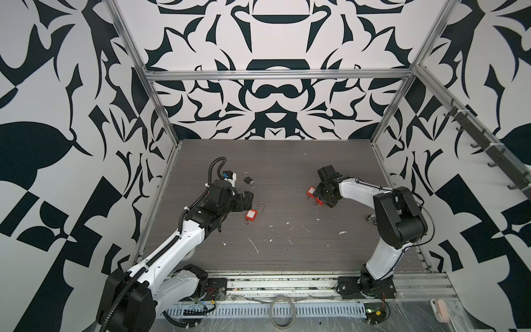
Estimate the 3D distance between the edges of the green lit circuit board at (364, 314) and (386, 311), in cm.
7.1
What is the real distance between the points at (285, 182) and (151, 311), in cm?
74.9
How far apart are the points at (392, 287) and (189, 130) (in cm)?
120.6
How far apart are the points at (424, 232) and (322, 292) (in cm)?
42.5
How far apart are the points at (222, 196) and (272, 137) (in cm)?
71.7
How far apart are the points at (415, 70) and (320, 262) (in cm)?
92.0
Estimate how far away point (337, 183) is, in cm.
71.2
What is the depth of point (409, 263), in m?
0.817
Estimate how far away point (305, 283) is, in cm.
77.0
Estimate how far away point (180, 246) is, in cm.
49.6
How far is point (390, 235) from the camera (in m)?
0.502
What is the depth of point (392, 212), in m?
0.505
